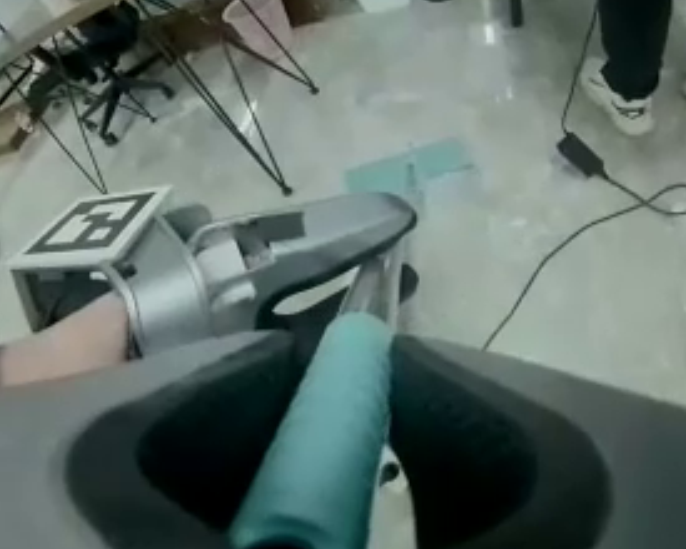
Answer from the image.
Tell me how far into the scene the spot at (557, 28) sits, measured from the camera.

Somewhere near 0.960 metres.

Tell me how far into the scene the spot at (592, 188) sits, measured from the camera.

Somewhere near 0.784 metres.

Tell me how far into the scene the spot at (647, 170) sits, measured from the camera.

Somewhere near 0.742 metres.

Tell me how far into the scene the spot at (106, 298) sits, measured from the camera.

Somewhere near 0.132 metres.

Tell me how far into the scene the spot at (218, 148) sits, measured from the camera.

Somewhere near 1.302 metres.

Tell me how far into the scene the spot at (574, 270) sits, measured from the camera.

Somewhere near 0.753 metres.

